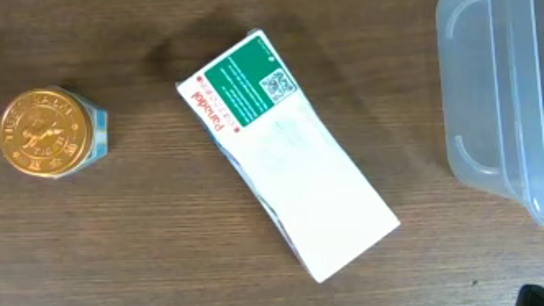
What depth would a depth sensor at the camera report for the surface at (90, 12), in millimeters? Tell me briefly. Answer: Roughly 282 millimetres from the viewpoint.
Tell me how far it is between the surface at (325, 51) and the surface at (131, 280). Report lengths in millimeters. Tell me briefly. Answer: Approximately 164 millimetres.
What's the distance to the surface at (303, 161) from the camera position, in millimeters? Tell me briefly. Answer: 264 millimetres.
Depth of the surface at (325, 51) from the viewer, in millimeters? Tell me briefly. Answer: Somewhere near 295 millimetres.
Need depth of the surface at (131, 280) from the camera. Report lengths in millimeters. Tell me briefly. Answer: It's about 288 millimetres away.
